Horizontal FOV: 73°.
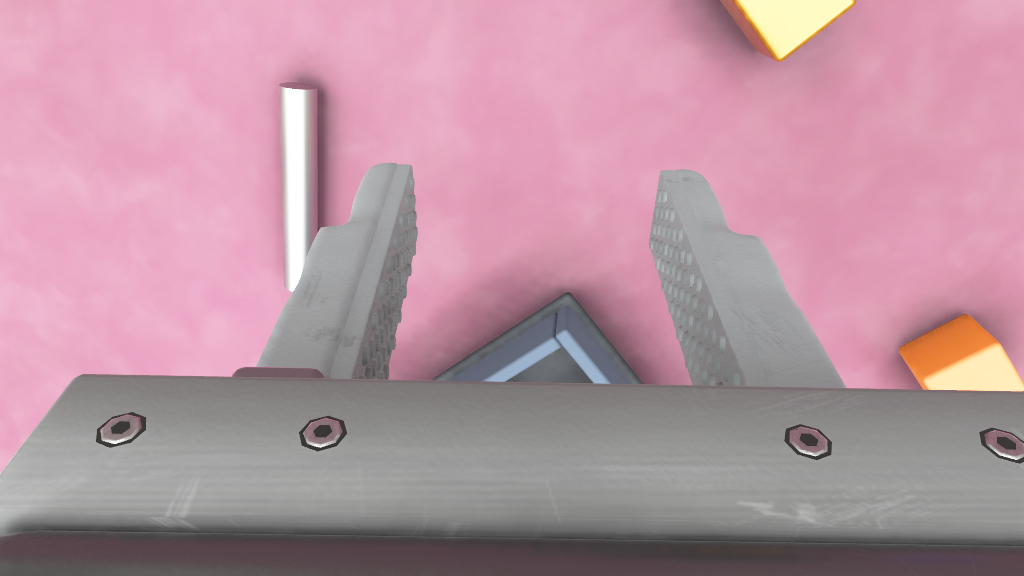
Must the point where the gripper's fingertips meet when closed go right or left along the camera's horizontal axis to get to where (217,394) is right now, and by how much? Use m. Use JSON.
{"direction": "left", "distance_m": 0.038}

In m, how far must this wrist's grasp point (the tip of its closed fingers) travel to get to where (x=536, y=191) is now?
0.235

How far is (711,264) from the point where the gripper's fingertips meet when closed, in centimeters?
5.1

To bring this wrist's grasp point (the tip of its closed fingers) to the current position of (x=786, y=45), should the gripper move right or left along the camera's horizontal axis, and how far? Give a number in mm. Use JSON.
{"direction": "right", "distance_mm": 117}

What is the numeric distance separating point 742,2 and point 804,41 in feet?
0.108

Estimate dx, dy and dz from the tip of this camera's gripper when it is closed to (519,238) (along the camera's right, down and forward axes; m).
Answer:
(-0.001, -0.010, 0.246)

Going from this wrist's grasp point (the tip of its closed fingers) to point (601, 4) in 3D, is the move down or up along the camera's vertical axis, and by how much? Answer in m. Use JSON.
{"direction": "up", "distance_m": 0.124}

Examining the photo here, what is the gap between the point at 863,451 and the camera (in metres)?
0.071

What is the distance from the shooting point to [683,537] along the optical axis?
0.064 metres

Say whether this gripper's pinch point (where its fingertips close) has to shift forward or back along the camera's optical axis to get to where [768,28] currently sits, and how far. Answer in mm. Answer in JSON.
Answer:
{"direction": "forward", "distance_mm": 143}

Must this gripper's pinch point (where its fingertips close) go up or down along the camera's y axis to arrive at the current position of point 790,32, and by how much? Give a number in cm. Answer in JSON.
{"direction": "up", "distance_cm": 9.3}

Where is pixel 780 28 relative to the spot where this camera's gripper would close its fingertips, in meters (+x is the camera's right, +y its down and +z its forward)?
(0.113, -0.095, 0.143)

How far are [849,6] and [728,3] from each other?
52 mm

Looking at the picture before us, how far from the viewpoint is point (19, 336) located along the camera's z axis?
0.478 m

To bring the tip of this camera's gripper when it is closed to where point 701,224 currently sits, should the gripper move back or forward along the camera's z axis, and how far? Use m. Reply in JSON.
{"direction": "back", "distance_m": 0.027}

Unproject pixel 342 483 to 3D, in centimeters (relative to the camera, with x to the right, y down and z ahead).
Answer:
(-1.6, 1.9, 6.6)

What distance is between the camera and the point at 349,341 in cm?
10.4

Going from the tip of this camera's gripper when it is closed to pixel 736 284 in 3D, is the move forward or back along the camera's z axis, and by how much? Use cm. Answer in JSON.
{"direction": "back", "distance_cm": 4.4}

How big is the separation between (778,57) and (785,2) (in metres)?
0.023

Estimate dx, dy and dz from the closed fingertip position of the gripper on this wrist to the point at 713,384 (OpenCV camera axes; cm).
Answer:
(2.8, 3.5, -4.9)
